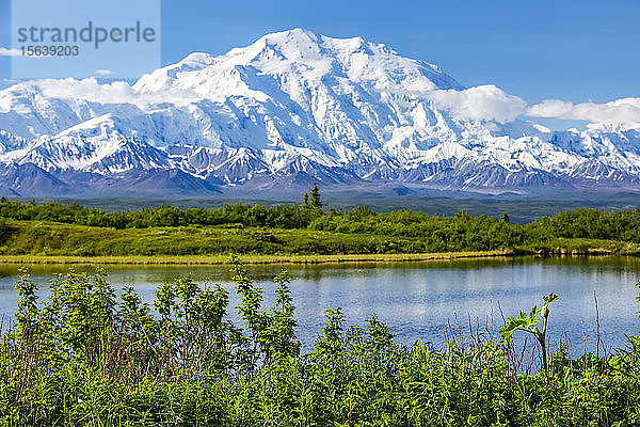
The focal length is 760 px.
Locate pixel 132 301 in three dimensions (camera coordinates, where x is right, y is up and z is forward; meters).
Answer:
(-4.95, -2.33, 19.97)

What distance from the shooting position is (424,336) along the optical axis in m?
31.0

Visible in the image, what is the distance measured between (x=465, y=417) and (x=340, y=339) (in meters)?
5.80

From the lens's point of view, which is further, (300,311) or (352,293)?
(352,293)

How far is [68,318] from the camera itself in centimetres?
1942

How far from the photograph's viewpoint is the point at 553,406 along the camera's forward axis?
39.5 feet

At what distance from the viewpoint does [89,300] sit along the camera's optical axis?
19.4 meters

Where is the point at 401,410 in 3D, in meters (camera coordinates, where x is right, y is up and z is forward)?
(1.27, -3.06, 11.76)

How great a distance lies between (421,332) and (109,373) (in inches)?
750

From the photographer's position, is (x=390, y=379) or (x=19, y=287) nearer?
(x=390, y=379)

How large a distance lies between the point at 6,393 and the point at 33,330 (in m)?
6.36

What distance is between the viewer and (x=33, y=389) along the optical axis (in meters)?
13.2

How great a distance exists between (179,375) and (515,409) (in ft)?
20.9

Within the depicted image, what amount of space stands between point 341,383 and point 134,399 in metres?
3.49

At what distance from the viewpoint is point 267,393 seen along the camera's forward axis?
490 inches

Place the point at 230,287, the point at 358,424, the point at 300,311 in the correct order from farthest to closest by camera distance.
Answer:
the point at 230,287
the point at 300,311
the point at 358,424

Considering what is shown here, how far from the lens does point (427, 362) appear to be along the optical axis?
13617 millimetres

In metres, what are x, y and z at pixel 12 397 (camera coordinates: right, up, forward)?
(-5.31, -3.18, 13.04)

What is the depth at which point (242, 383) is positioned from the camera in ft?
46.2

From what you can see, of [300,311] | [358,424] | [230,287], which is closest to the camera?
[358,424]

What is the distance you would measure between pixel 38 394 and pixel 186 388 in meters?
2.56

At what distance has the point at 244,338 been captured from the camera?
62.7ft

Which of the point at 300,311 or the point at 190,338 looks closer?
the point at 190,338
